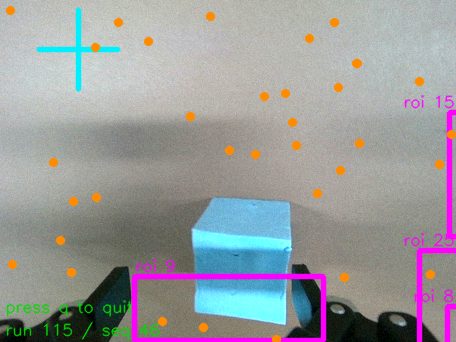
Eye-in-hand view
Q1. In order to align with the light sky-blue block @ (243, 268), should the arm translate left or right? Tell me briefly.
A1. I'd say right.

